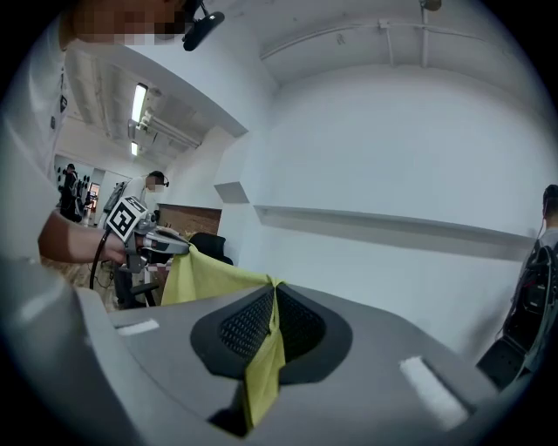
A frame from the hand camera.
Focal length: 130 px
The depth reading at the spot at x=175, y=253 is 249 millimeters.
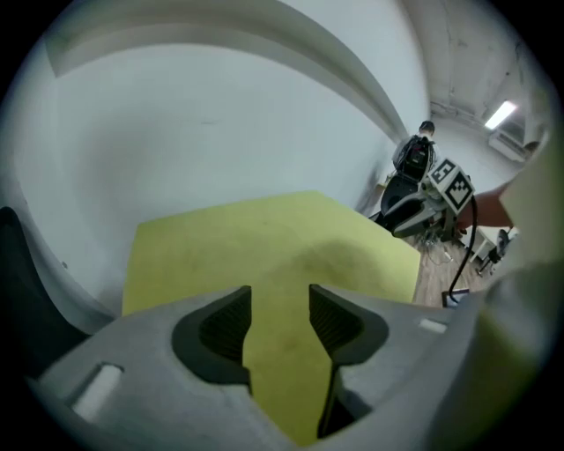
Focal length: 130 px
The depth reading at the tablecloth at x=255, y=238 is 345 millimeters.
